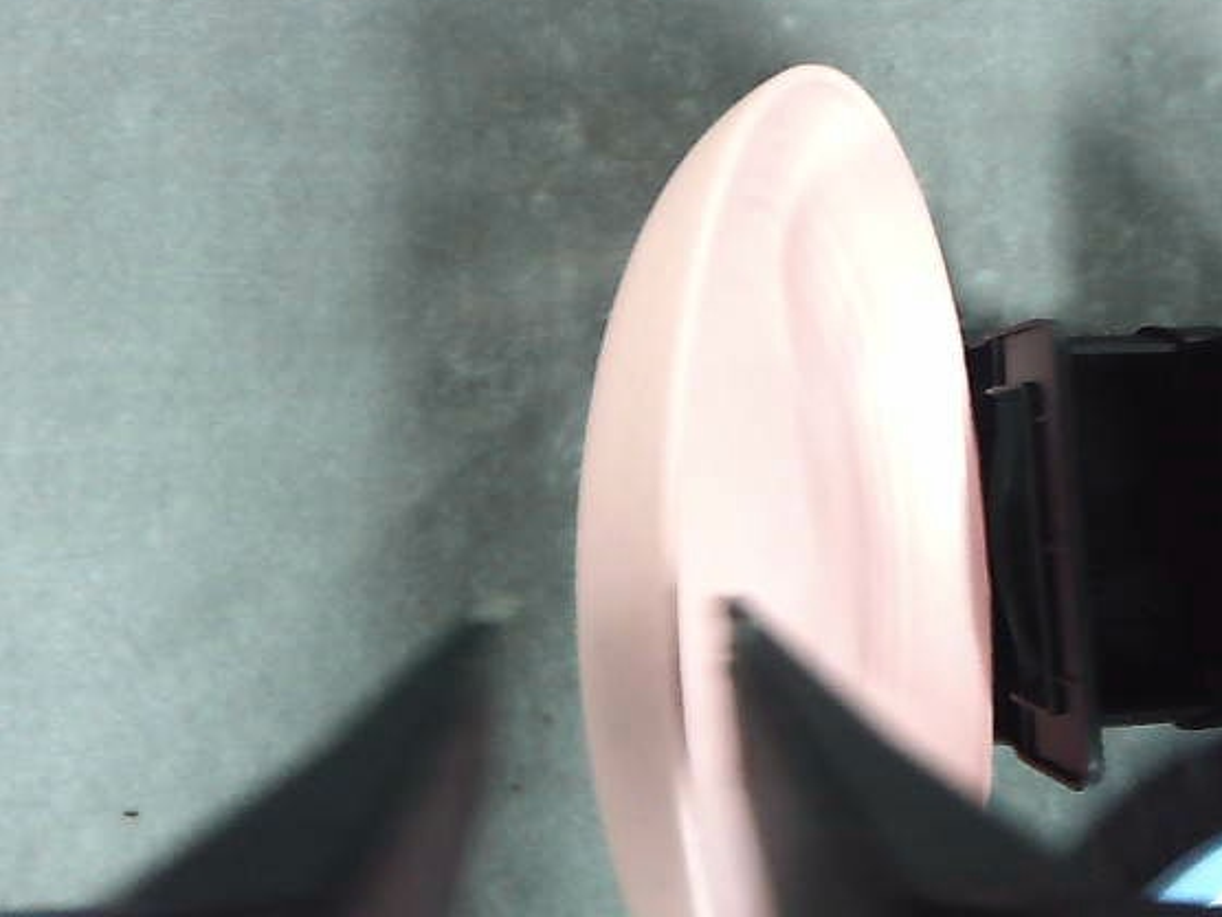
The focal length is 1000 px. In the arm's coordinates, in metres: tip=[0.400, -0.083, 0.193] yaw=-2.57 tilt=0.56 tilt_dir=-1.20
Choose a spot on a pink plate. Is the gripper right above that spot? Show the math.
Pink plate: at (783, 445)
Going straight down, the gripper lands at: (614, 628)
Gap right in the image: about 0.046 m
Gap up in the image: about 0.035 m
Image right, in the arm's axes = (cos(yaw), sin(yaw)) = (cos(-2.57), sin(-2.57)) = (-0.841, -0.541)
Image up, in the arm's axes = (-sin(yaw), cos(yaw)) = (0.541, -0.841)
Move = gap right * image right + gap up * image up = 0.046 * (-0.841, -0.541) + 0.035 * (0.541, -0.841) = (-0.020, -0.054) m
Target = tip + move = (0.400, -0.083) + (-0.020, -0.054) = (0.380, -0.137) m
Distance to move = sqrt((-0.020)^2 + (-0.054)^2) = 0.058 m
Lined up (within 0.02 m)? 0.058 >= 0.02, so no
